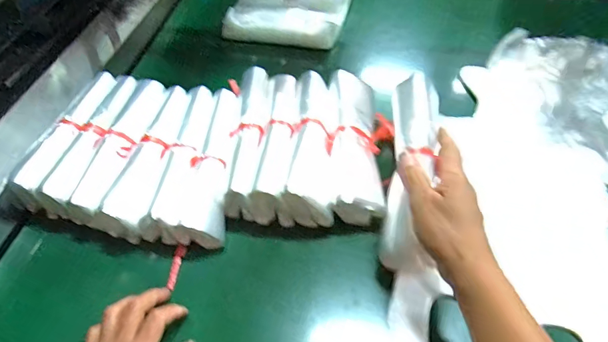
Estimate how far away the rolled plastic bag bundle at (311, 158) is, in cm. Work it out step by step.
Edges: (318, 74), (307, 226)
Physical size ≈ 18.7 cm
Size in pixels = √((318 - 307)² + (226 - 74)²) = 152 px
Focal length ≈ 410 px
Distance = focal length · physical size / size in pixels = 410 · 18.7 / 152 = 50.4 cm
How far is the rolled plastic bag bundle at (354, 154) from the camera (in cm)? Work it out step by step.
Edges: (353, 74), (358, 225)
Physical size ≈ 18.5 cm
Size in pixels = √((358 - 353)² + (225 - 74)²) = 151 px
Distance = focal length · physical size / size in pixels = 410 · 18.5 / 151 = 50.2 cm
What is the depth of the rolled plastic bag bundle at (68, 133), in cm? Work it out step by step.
Edges: (104, 72), (22, 203)
Physical size ≈ 20.2 cm
Size in pixels = √((104 - 22)² + (203 - 72)²) = 155 px
Distance = focal length · physical size / size in pixels = 410 · 20.2 / 155 = 53.4 cm
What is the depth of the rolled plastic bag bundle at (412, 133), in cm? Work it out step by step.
Edges: (412, 73), (406, 269)
Physical size ≈ 20.3 cm
Size in pixels = √((412 - 406)² + (269 - 73)²) = 196 px
Distance = focal length · physical size / size in pixels = 410 · 20.3 / 196 = 42.5 cm
